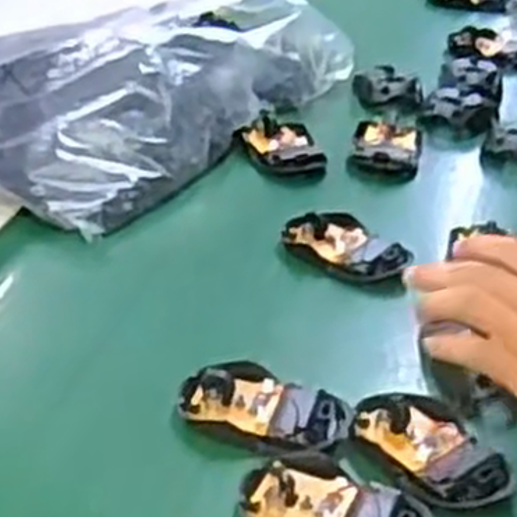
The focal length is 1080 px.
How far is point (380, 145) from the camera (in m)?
0.905
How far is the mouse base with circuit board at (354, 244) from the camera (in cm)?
77.1
